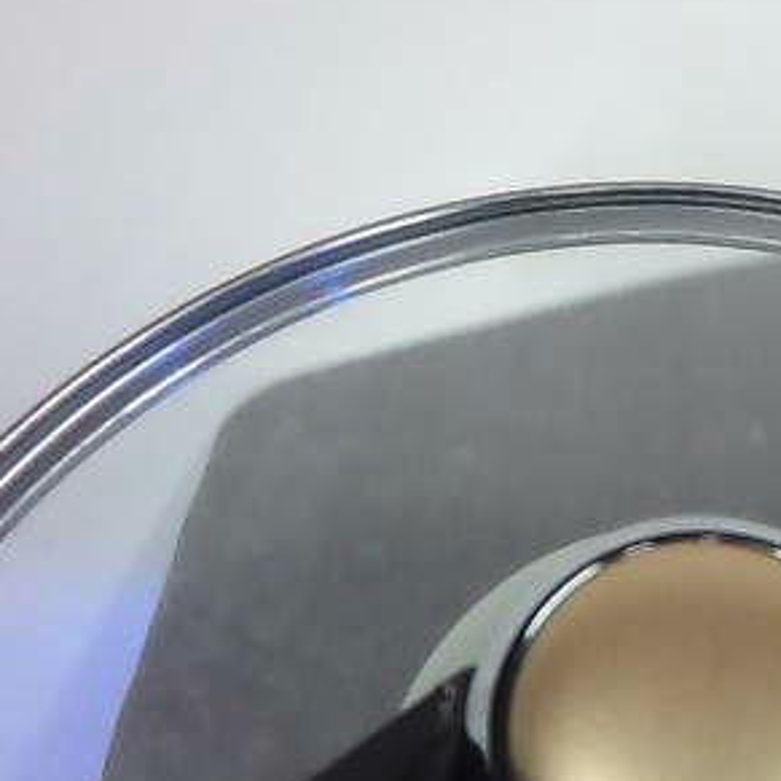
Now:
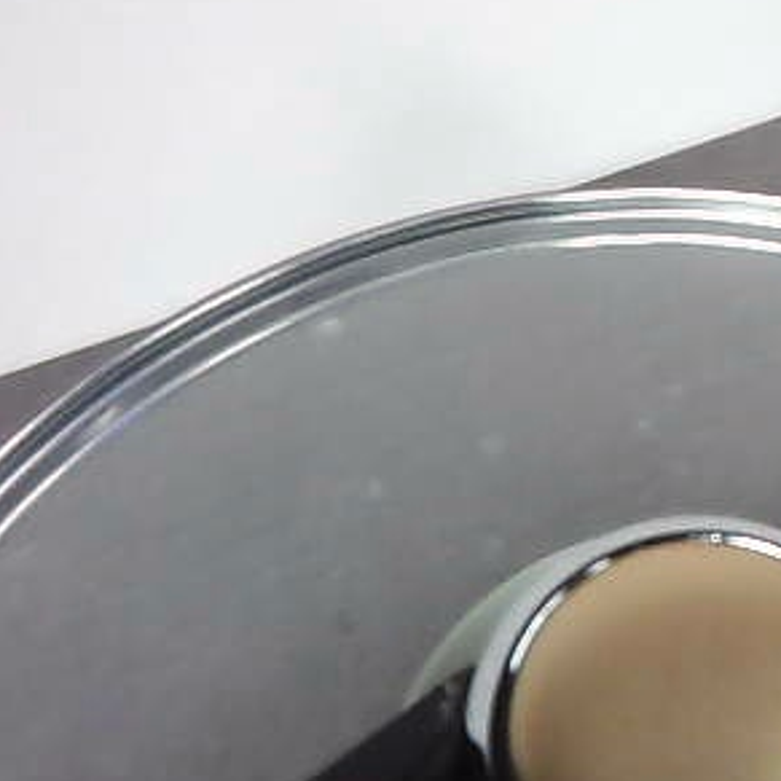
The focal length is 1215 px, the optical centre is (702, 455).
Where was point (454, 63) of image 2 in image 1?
out of view
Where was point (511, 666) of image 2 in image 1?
moved
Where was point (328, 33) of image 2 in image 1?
[758, 36]
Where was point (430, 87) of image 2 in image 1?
out of view
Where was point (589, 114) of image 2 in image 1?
out of view
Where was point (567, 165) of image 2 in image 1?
out of view
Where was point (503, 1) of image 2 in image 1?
out of view
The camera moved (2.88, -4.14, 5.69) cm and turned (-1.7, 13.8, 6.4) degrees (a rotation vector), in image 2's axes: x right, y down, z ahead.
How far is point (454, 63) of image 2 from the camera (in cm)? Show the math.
In image 1: out of view, so can't triangulate
Estimated depth ≈ 69.6 cm
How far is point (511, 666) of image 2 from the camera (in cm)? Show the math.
In image 1: it moved, so can't triangulate
Estimated depth ≈ 11.4 cm
